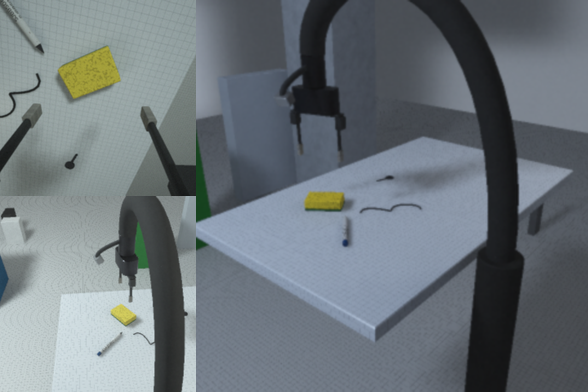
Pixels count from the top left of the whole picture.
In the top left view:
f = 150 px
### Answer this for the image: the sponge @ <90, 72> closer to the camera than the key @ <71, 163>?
yes

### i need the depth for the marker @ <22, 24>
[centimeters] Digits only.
23.5

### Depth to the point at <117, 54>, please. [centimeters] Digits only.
26.0

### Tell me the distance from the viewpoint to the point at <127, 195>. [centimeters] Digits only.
190.6

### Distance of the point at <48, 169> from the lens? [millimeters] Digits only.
394

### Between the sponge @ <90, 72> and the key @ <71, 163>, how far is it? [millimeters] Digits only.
245

